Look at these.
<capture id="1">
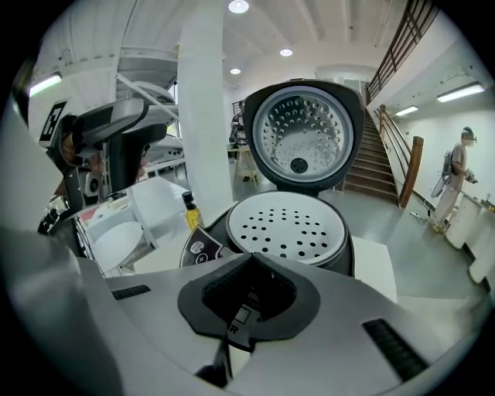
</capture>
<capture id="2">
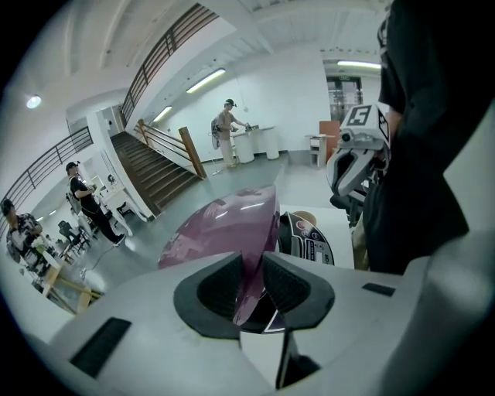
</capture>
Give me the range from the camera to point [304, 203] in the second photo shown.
About 62.3in.
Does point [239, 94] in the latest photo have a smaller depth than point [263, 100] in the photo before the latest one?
No.
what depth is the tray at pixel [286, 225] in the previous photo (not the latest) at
About 10.4in.
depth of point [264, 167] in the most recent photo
About 96.9in.
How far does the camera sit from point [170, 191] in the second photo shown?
About 90.1in.
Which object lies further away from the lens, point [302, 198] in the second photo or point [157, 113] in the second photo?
Point [157, 113] in the second photo.
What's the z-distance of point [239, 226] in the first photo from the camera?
About 10.0in.
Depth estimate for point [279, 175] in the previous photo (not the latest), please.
About 13.3in.
